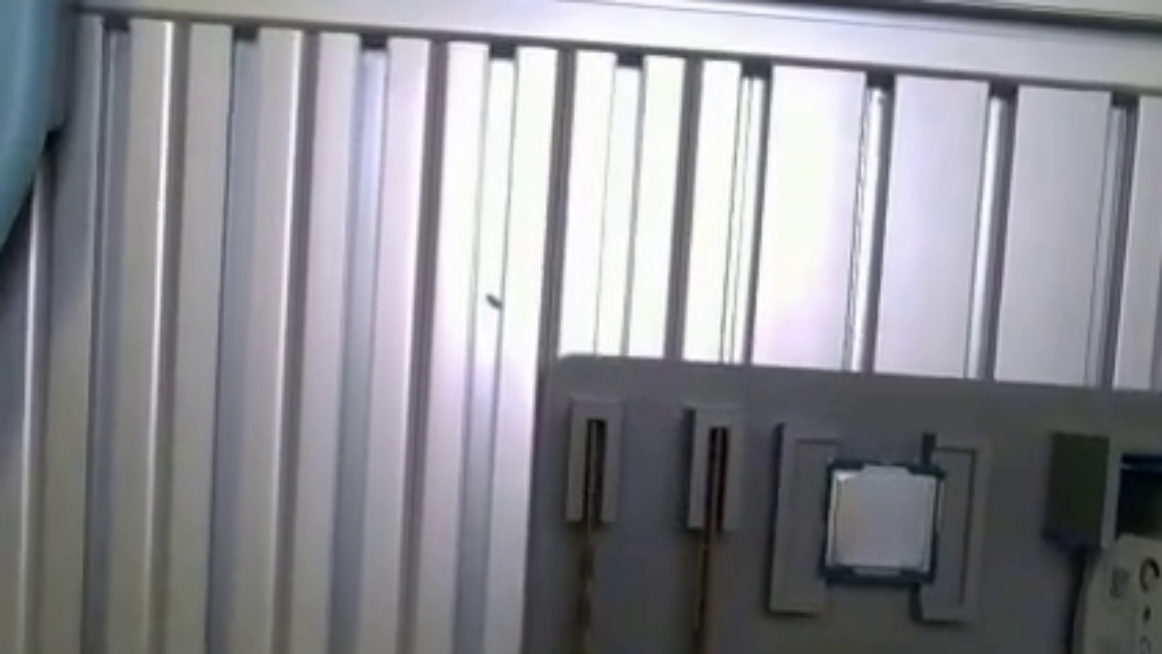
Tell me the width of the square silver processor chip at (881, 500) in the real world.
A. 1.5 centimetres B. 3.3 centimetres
B.

